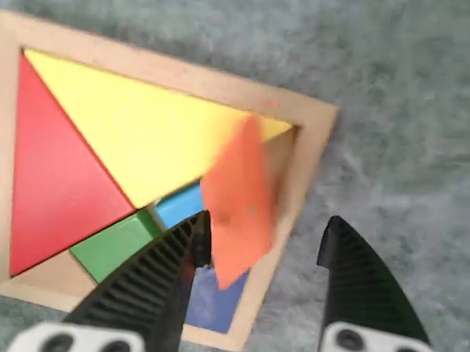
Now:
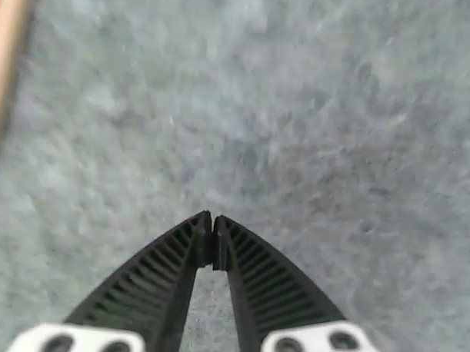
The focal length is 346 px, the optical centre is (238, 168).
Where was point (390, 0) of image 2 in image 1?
out of view
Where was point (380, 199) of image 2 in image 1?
out of view
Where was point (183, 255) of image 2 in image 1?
on the gripper
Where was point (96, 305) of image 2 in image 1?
on the gripper
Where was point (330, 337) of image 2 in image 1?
on the gripper
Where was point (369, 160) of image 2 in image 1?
out of view
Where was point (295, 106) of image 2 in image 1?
out of view
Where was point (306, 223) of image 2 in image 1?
out of view
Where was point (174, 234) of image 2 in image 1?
on the gripper
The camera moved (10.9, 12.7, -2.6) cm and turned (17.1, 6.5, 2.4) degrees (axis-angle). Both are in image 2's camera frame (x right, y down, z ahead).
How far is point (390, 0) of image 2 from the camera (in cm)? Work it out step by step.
Same point in image 1: out of view, so can't triangulate
Depth by eye ≈ 17.4 cm
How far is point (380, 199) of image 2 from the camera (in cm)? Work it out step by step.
Same point in image 1: out of view, so can't triangulate
Depth by eye ≈ 17.7 cm
